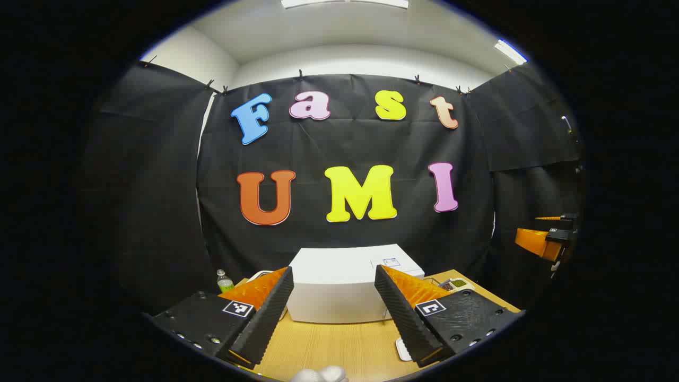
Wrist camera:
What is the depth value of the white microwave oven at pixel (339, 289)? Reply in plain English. I'd estimate 355 millimetres.
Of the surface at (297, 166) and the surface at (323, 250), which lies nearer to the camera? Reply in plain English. I'd say the surface at (323, 250).
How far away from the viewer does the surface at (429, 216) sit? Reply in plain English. Around 748 millimetres.
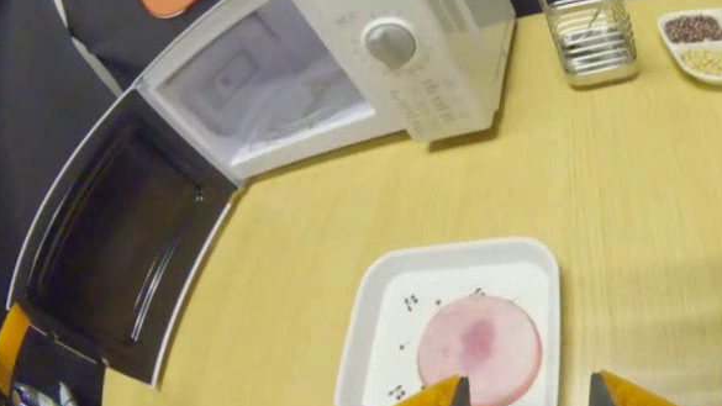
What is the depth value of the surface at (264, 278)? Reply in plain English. I'd estimate 413 millimetres.
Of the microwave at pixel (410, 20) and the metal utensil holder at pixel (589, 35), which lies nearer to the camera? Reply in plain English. I'd say the microwave.
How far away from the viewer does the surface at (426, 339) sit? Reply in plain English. Around 243 millimetres.
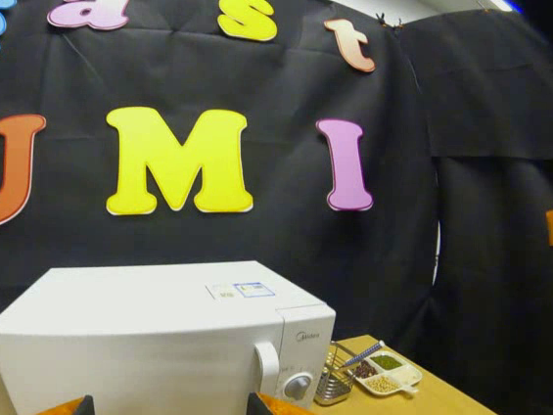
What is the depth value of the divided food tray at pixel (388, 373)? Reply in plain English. I'd estimate 524 millimetres.
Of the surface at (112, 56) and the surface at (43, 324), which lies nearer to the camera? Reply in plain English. I'd say the surface at (43, 324).
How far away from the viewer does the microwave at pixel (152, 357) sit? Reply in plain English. Around 254 millimetres.
